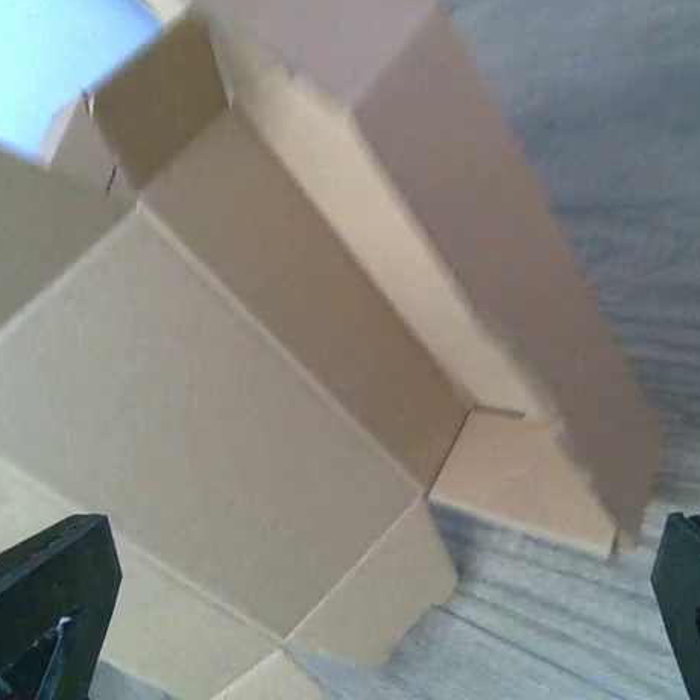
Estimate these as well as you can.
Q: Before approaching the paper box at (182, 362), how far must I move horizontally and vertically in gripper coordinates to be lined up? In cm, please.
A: You'd move 6.9 cm to the left and 2.2 cm down.
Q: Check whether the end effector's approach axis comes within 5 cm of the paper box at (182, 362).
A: no
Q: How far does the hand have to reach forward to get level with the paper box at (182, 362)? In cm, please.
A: Estimated 10.6 cm.
